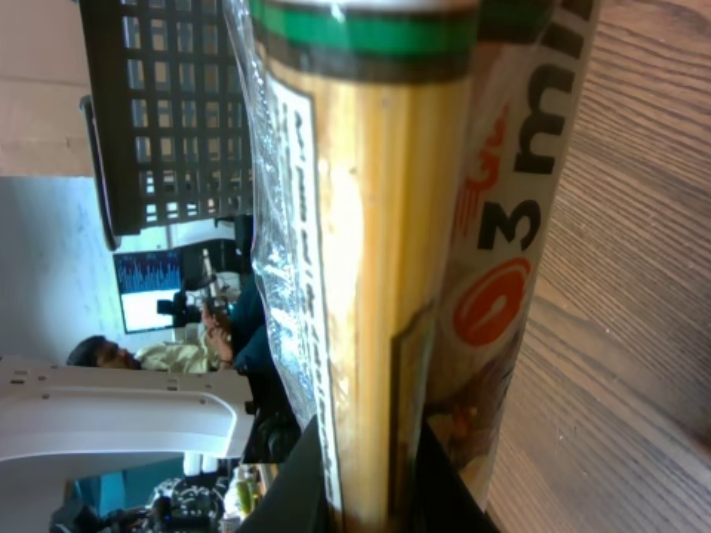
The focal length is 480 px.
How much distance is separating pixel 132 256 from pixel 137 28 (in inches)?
112.90

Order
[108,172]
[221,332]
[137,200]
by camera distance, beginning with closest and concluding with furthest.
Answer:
[108,172]
[137,200]
[221,332]

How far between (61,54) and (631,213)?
2.670ft

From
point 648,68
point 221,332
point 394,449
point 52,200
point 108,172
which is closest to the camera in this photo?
point 394,449

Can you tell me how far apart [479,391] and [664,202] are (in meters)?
0.183

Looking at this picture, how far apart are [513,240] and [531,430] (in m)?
0.276

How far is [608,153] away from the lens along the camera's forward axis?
250 millimetres

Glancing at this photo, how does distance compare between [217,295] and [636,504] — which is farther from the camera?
[217,295]

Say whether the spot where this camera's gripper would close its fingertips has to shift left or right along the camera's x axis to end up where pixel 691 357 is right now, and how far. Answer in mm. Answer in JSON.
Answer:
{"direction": "right", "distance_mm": 151}

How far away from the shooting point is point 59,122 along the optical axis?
29.79 inches

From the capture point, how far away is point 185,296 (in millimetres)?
2464

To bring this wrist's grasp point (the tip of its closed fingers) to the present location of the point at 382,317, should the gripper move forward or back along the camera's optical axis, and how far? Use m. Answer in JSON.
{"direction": "back", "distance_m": 0.041}

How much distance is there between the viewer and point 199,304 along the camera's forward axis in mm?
2458

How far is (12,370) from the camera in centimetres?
36.6

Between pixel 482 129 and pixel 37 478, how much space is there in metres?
4.181

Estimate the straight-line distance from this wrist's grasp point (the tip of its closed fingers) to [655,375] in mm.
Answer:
200

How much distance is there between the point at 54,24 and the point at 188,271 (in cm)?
243.0

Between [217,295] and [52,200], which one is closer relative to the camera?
[217,295]

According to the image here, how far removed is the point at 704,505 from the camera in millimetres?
212

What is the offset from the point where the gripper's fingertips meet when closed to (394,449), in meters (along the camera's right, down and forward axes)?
(0.001, -0.011, -0.032)

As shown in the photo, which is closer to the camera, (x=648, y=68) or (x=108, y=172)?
(x=648, y=68)

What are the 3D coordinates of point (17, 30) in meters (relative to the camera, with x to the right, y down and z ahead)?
(-0.485, -0.339, 0.706)

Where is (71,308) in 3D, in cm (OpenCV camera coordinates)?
(-185.1, 27.6, 321.4)

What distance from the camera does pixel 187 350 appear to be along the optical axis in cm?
235.0

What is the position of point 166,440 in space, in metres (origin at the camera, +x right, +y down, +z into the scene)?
(-0.158, 0.146, 0.409)

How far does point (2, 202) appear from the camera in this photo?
2943 millimetres

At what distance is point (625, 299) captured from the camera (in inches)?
9.64
